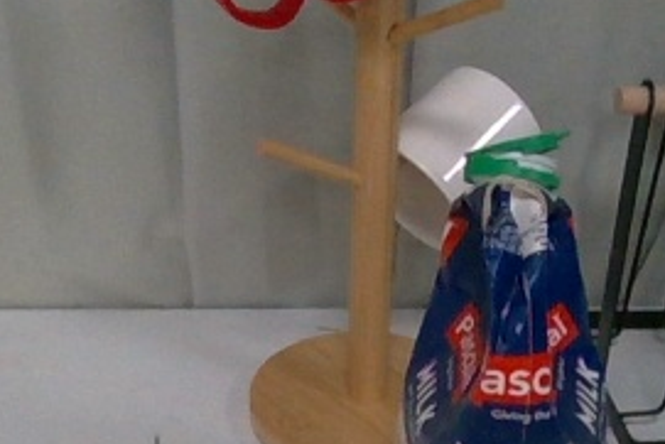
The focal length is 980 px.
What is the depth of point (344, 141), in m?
0.54
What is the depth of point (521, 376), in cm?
28.9
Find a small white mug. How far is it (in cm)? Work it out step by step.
Position in the image: (472, 111)
Edge pixels: (396, 208), (504, 84)
Apparent size = sqrt((504 - 396)**2 + (208 - 84)**2) = 164 px
Physical size ~ 7.9 cm
Distance = focal length * physical size / apparent size = 980 * 7.9 / 164 = 47.2 cm
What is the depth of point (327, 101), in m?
0.52
